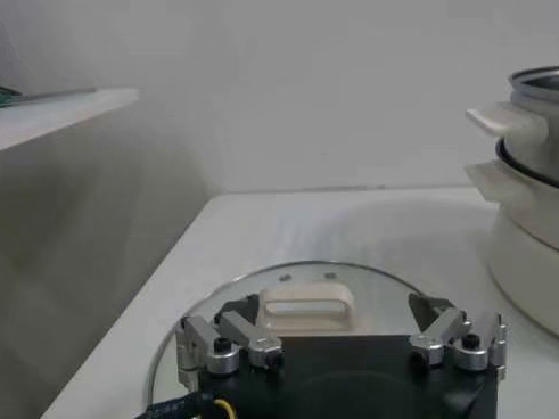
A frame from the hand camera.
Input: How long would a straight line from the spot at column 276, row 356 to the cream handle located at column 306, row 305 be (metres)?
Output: 0.175 m
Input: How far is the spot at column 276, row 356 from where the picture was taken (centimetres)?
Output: 15.0 cm
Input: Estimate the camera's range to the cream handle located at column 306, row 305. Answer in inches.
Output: 12.7 in
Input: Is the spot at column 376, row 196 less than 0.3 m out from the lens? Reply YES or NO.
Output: NO
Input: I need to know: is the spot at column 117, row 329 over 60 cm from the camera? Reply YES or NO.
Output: NO
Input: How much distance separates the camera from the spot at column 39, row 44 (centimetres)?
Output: 65.9 cm
